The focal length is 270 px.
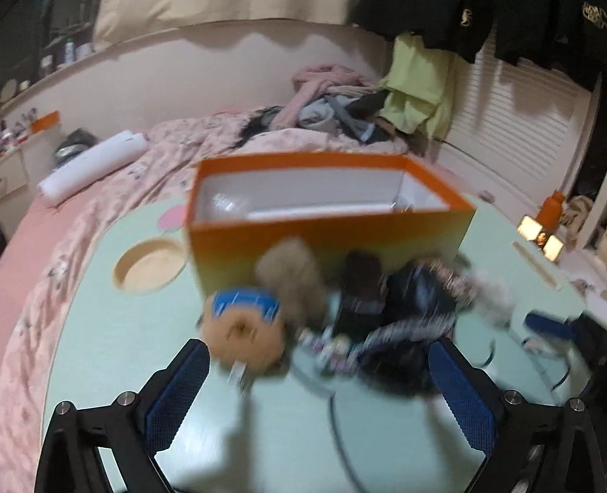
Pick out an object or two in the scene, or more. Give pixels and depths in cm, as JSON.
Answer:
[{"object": "brown plush toy", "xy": [244, 330], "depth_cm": 14.0}, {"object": "orange box", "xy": [328, 235], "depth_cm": 17.6}, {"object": "tan fur ball", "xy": [293, 278], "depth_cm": 15.2}]

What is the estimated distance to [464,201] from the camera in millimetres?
213

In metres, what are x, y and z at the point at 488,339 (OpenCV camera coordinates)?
(0.150, 0.074, 0.170)

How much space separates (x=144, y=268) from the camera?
0.756 feet

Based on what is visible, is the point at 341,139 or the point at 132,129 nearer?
the point at 341,139

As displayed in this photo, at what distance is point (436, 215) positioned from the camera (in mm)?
192

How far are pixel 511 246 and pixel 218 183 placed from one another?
37.7 centimetres

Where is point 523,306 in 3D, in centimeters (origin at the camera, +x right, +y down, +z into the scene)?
(22.3, 5.7, 19.8)

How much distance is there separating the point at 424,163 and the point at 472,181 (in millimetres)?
222

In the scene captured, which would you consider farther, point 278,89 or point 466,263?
point 278,89

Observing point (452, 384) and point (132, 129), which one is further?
point (132, 129)

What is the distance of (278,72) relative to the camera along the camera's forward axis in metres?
1.146

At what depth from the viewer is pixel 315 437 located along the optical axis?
118 millimetres

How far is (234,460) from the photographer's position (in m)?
0.103

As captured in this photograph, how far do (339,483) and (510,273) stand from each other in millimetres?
282

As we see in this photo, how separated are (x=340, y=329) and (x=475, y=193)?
94.2 centimetres

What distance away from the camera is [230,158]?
25.3 centimetres

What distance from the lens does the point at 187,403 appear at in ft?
0.269
